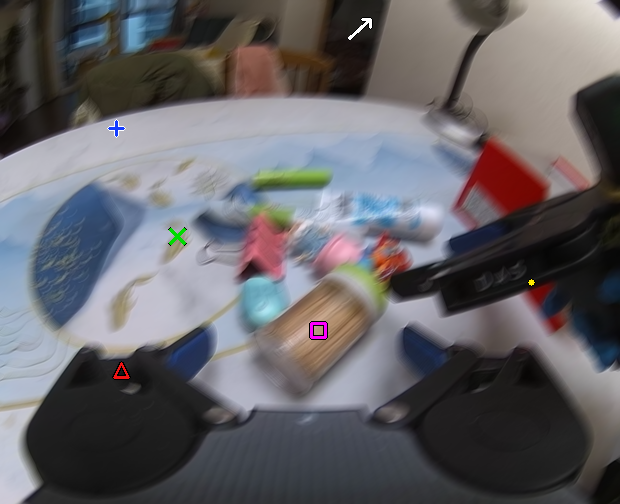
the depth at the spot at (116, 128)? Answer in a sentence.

The depth is 36.7cm.

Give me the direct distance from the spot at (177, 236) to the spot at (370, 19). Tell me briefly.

Close to 496.9cm.

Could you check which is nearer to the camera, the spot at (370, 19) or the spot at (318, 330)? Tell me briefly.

The spot at (318, 330).

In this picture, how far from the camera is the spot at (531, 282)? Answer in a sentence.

That's 9.6cm.

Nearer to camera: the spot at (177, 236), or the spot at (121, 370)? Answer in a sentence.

It's the spot at (121, 370).

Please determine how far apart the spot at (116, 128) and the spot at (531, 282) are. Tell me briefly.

About 53.8cm apart.

